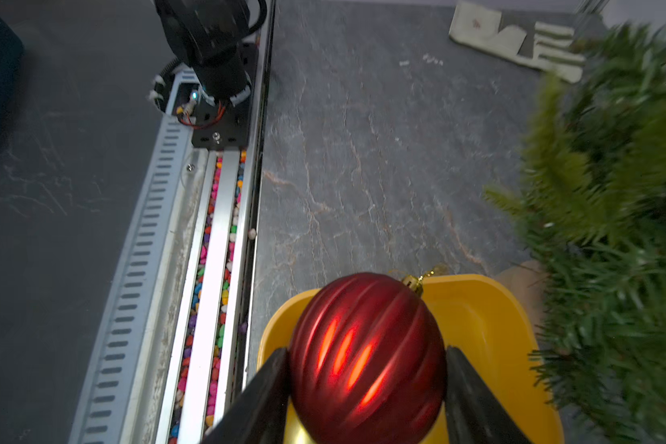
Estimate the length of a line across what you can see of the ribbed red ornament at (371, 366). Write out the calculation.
Real size ≈ 4.9 cm
Opposite edges: (290, 366), (445, 366)
Size in the image = 445 - 290 = 155 px
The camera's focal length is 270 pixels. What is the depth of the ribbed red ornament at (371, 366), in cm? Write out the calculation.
Depth = focal length × real size / size in the image = 270 × 4.9 / 155 = 8.5 cm
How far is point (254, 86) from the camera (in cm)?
40.9
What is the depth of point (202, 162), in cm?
35.7
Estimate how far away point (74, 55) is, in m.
0.405
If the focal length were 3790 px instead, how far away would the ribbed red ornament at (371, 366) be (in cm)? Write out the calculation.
Depth = focal length × real size / size in the image = 3790 × 4.9 / 155 = 119.8 cm
